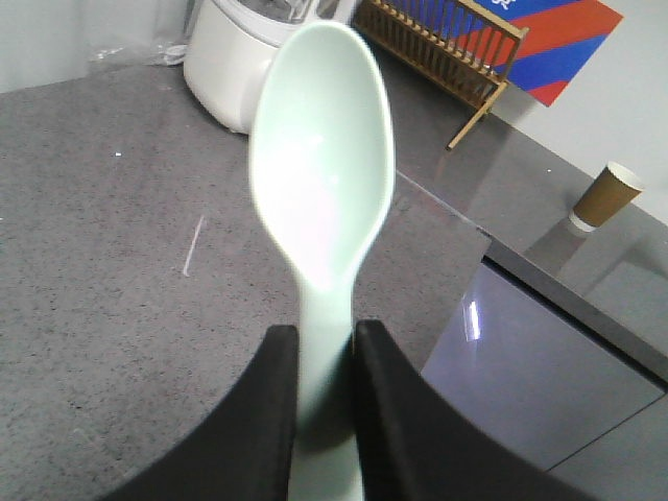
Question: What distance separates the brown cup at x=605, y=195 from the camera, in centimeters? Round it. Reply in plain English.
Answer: From the lens, the brown cup at x=605, y=195 is about 101 cm away.

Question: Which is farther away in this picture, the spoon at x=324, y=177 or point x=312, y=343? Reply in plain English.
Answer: Of the spoon at x=324, y=177 and point x=312, y=343, the one with the larger depth is the spoon at x=324, y=177.

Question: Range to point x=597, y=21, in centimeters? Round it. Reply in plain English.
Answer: Point x=597, y=21 appears at a camera distance of 106 cm.

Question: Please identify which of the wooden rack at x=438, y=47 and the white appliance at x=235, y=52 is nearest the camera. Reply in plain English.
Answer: Between the wooden rack at x=438, y=47 and the white appliance at x=235, y=52, the one closer to the camera is the white appliance.

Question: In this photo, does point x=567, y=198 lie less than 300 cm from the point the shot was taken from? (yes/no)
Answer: yes

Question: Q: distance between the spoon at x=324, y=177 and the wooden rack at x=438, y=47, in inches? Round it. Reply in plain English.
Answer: The estimated distance from the wooden rack at x=438, y=47 to the spoon at x=324, y=177 is 42 in.

